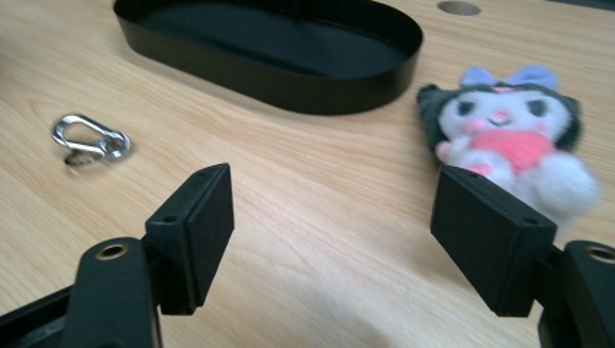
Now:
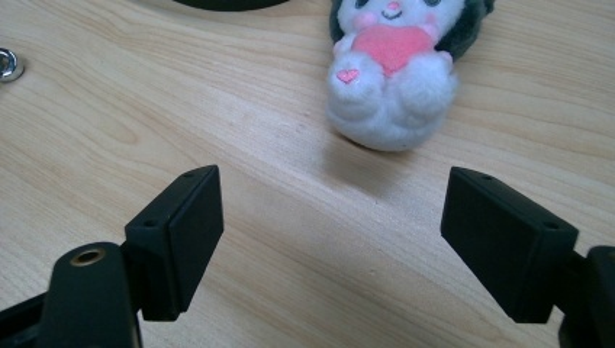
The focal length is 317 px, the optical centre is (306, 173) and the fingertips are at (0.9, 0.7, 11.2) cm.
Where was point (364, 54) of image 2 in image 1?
[491, 152]
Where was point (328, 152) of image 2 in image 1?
[425, 246]
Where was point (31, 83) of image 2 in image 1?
[135, 163]
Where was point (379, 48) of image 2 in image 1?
[505, 148]
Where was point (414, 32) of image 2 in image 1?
[535, 136]
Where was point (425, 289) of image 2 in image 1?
out of view
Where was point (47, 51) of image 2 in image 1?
[153, 137]
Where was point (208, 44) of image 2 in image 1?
[300, 140]
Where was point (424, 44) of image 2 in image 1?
[548, 146]
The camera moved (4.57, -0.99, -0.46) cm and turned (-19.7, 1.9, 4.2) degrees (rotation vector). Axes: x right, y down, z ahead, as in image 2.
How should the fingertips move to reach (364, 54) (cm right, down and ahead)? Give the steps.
In image 1: (491, 152)
Lens distortion: small
With the camera's turn undone = (491, 152) rotated by (19.7, -1.9, -4.2) degrees = (487, 22)
Disparity in x = 487 - 364 = 123 px
Pixels from centre = 487 - 306 = 181 px
Depth = (focal length * move right - pixels from centre * move ahead) / disparity = (317 * 4.57 - 181 * (-0.46)) / 123 = (1448.69 - (-83.26)) / 123 = 1531.95 / 123 = 12.5 cm
Right of the camera = (x - centre x) * depth / focal length = (364 - 306) * 12.5 / 317 = 2.3 cm
Down from the camera = (y - centre y) * depth / focal length = (54 - 173) * 12.5 / 317 = -4.7 cm
From the fingertips = (right, down, depth) - fingertips = (2.3, -4.7, 12.5) - (0.9, 0.7, 11.2) = (1.4, -5.4, 1.3) cm
If I closed now, would that point be between the fingertips? no
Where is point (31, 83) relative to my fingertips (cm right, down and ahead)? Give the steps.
In image 1: (135, 163)
Lens distortion: small
With the camera's turn undone = (135, 163) rotated by (19.7, -1.9, -4.2) degrees = (104, 62)
Disparity in x = 104 - 31 = 73 px
Pixels from centre = 104 - 306 = -202 px
Depth = (focal length * move right - pixels from centre * move ahead) / disparity = (317 * 4.57 - (-202) * (-0.46)) / 73 = (1448.69 - 92.92) / 73 = 1355.77 / 73 = 18.6 cm
Right of the camera: about -16.4 cm
Down from the camera: about -5.4 cm
From the fingertips = (right, down, depth) - fingertips = (-16.4, -5.4, 18.6) - (0.9, 0.7, 11.2) = (-17.3, -6.1, 7.4) cm
If I closed now, would that point be between the fingertips? no
